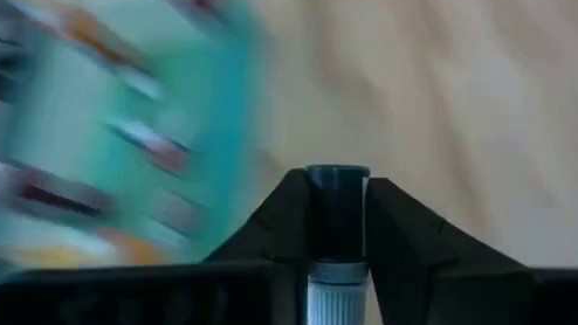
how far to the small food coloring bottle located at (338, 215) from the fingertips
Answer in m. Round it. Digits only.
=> 0.02
